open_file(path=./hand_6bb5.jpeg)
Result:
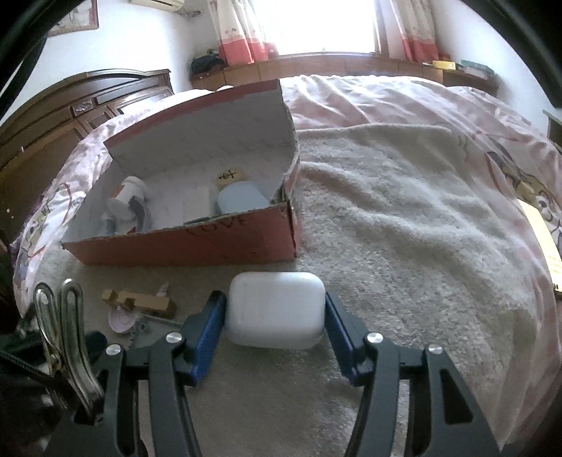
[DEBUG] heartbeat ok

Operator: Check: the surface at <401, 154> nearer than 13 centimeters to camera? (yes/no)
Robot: No
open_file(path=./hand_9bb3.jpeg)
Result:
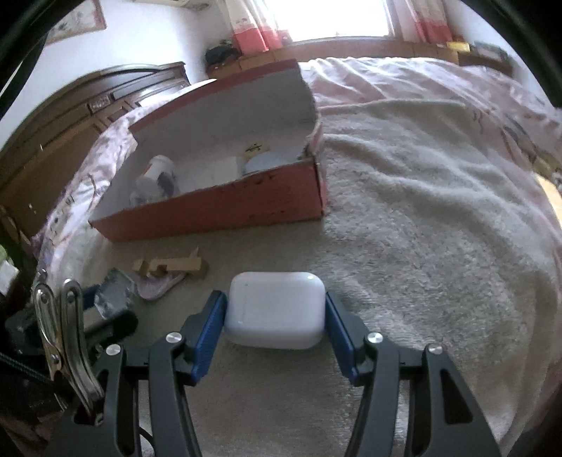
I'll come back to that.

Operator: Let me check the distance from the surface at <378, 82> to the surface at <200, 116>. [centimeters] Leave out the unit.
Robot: 29.8
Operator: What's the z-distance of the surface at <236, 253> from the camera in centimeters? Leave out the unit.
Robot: 16.3
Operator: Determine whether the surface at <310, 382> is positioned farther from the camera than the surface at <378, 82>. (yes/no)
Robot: No
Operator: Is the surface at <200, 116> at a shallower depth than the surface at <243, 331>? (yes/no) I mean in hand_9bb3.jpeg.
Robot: No
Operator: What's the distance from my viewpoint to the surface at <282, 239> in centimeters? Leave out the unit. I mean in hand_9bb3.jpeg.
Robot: 15.8
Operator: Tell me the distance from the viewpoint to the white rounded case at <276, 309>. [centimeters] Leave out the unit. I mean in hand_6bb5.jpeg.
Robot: 10.3
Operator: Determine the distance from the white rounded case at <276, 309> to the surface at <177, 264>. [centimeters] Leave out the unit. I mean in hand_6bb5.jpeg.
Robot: 10.4
